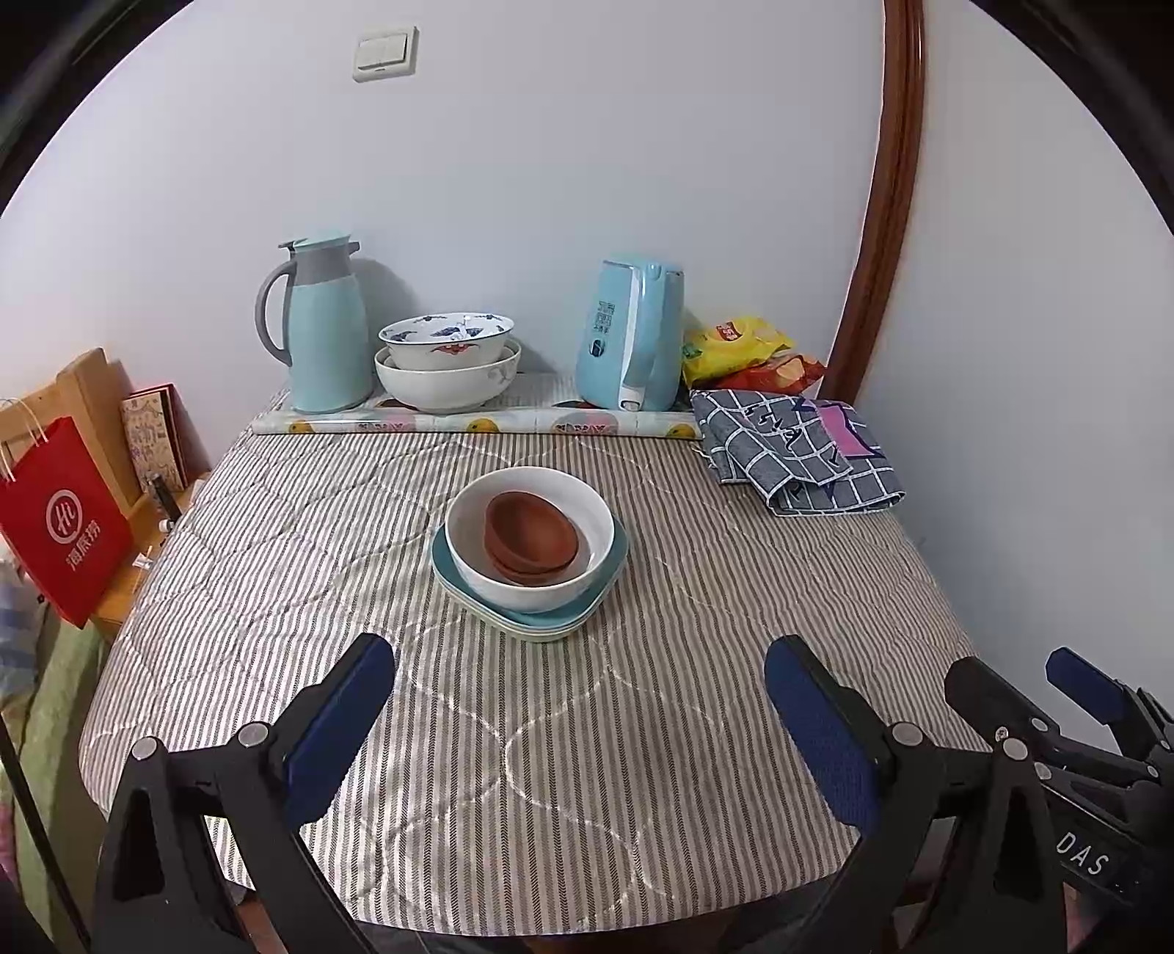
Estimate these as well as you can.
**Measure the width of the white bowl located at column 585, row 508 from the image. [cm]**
12 cm.

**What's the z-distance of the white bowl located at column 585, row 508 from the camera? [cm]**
36 cm.

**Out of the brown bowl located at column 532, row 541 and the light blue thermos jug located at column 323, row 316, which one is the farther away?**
The light blue thermos jug.

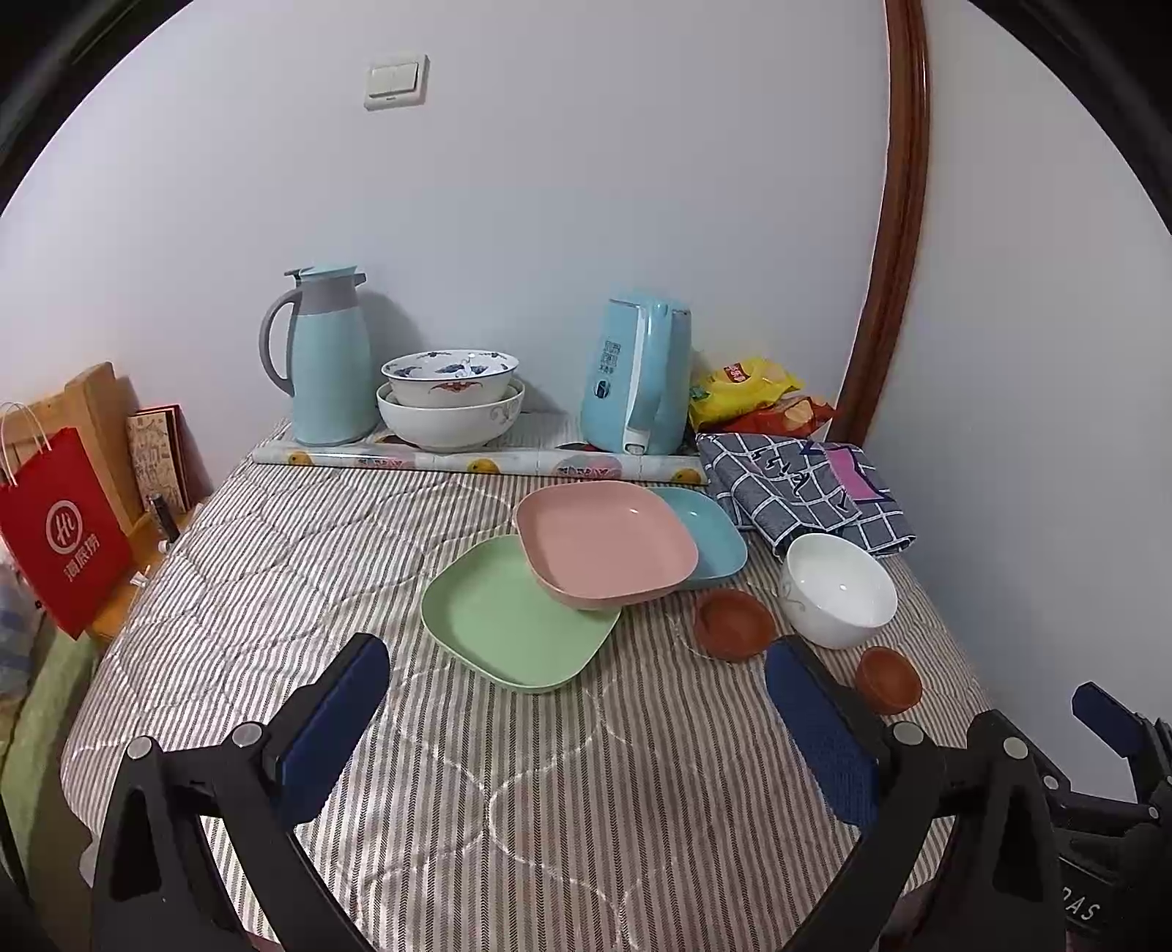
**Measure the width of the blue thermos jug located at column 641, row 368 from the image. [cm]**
13 cm.

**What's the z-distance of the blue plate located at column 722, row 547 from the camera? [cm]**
44 cm.

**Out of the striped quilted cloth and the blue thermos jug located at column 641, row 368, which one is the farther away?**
The blue thermos jug.

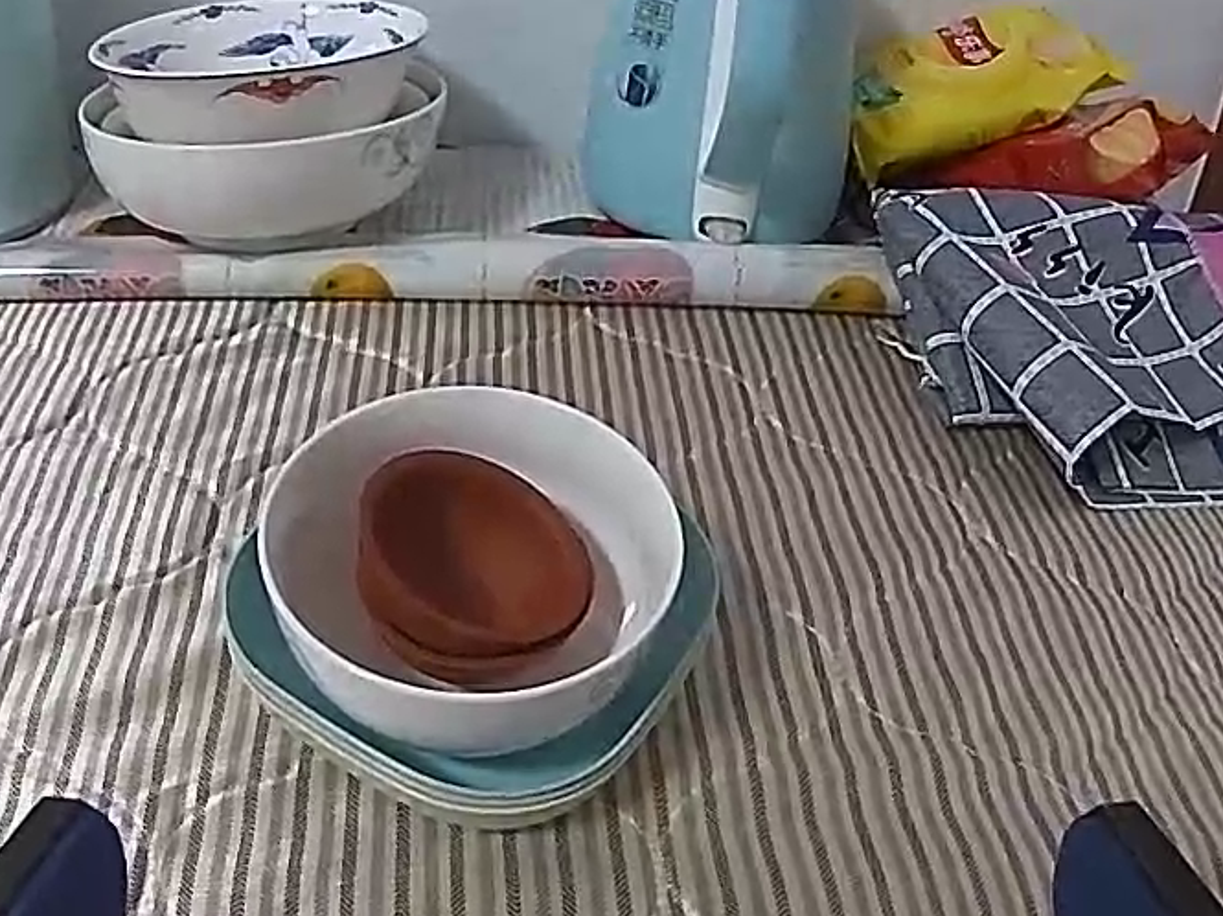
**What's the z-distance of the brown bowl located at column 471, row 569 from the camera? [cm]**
34 cm.

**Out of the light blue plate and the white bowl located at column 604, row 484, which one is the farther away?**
The white bowl.

